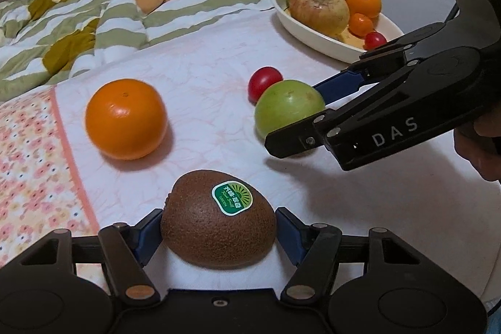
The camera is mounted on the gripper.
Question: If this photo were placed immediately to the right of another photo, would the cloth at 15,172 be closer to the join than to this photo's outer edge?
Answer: yes

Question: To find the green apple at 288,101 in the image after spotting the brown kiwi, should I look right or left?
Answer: right

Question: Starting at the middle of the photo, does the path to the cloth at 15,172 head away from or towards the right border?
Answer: away from

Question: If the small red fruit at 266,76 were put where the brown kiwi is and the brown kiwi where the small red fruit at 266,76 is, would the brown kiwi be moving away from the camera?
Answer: yes

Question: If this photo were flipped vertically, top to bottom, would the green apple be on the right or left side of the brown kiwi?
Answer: right

